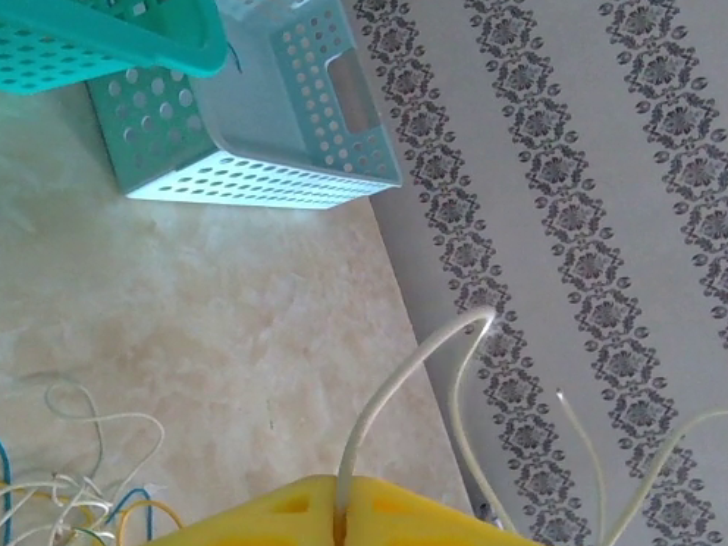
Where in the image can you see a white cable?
(388,391)

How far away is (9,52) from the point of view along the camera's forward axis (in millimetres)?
232

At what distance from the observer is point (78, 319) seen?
0.282 m

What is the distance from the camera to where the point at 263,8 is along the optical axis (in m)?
0.546

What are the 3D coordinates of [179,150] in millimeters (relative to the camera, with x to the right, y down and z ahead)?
(-99, -66, 308)

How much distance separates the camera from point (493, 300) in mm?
732

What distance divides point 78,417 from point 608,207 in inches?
23.69

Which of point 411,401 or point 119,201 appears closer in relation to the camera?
point 119,201

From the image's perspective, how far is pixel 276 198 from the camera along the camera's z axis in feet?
1.496

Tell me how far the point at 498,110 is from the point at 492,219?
0.132 m

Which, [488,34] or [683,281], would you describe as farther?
[488,34]

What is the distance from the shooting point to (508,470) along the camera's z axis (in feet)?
2.397

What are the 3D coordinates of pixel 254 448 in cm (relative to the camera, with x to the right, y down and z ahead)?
(-7.1, 11.4, 36.7)

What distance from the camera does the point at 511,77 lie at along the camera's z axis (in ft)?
2.336

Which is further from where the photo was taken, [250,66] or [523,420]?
[523,420]

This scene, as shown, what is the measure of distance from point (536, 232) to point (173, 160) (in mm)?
504

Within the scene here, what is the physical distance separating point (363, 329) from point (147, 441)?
0.301 m

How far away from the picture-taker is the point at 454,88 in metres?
0.740
